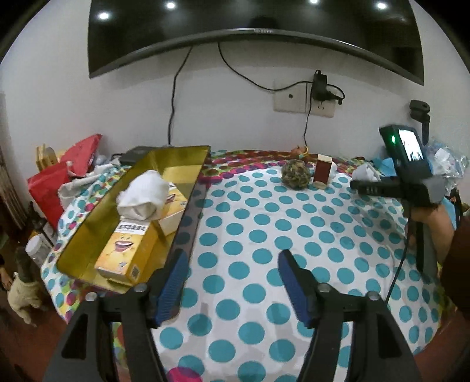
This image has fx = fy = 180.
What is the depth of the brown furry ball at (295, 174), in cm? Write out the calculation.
True size ≈ 5.7 cm
Edge pixels: (291, 189), (301, 159)
Apparent size = sqrt((301 - 291)^2 + (189 - 159)^2) = 32 px
Distance from the camera = focal length * true size / apparent size = 180 * 5.7 / 32 = 32.1 cm
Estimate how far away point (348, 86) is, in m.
0.336
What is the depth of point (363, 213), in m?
0.258
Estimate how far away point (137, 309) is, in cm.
5.7
